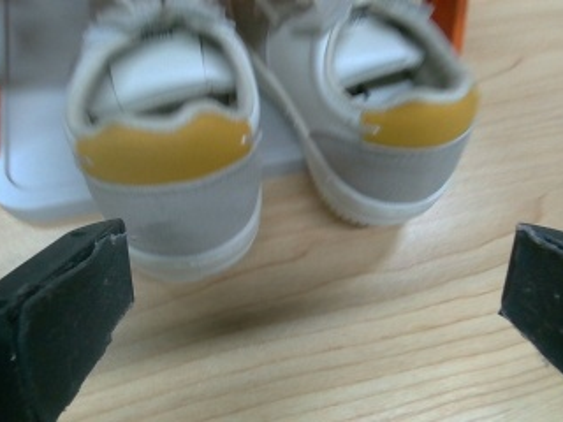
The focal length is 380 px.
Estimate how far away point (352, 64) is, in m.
0.151
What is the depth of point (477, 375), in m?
0.161
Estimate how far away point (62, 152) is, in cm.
17.6
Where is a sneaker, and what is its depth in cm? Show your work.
Position in the image: (196, 190)
Endpoints: (73, 142), (258, 138)
Apparent size = sqrt((258 - 73)^2 + (142 - 138)^2) = 185 px
Physical size ≈ 5.1 cm
Depth = focal length * physical size / apparent size = 380 * 5.1 / 185 = 10.5 cm
